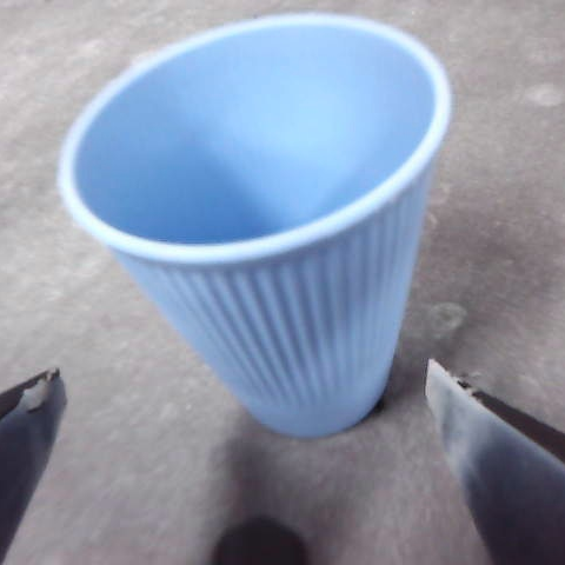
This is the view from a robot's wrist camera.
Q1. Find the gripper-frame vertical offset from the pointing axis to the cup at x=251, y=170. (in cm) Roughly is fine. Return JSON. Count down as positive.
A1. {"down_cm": -5}

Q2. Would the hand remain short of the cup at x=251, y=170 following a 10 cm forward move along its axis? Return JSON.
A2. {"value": false}

